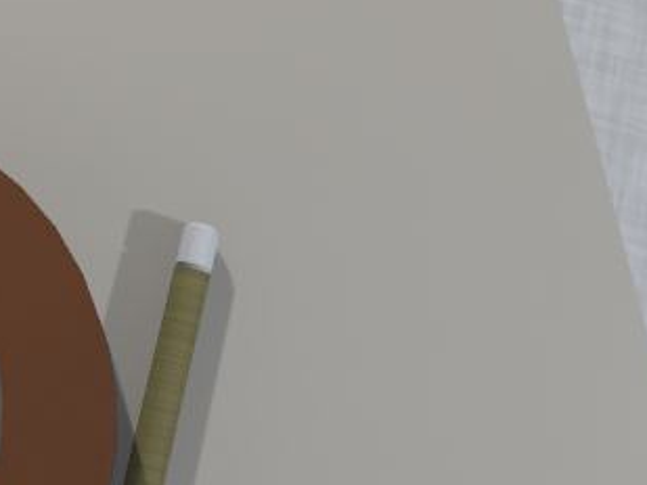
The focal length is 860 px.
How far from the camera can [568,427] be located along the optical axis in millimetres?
179

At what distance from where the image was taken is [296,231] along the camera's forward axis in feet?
0.58

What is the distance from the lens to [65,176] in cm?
17.1

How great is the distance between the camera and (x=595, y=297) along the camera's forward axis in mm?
187

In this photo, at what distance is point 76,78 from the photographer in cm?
17.7

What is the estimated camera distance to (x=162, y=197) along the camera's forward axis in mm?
174

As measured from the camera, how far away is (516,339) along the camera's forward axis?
18.1 centimetres

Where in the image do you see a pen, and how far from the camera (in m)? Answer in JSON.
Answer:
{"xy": [160, 404], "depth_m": 0.157}

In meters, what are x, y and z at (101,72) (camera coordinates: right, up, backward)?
(-0.047, 0.037, -0.178)

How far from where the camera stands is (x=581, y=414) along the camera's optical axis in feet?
0.59
